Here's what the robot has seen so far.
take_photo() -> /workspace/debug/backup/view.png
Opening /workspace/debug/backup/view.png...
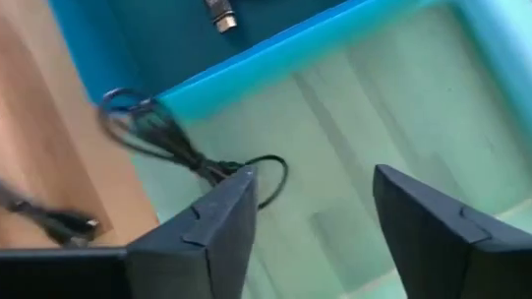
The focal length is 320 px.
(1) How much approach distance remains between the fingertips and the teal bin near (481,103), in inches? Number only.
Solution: 5.7
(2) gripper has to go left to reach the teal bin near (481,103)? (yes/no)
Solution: no
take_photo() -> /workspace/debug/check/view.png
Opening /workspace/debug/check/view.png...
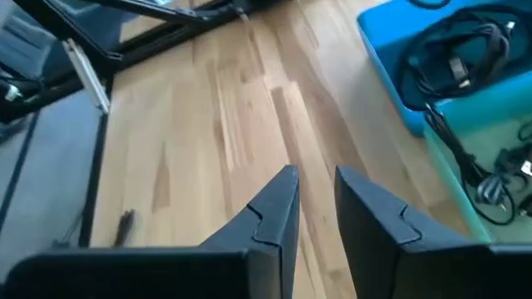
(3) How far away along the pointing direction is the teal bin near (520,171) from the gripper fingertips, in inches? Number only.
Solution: 7.4
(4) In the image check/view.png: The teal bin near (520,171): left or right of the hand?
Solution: right
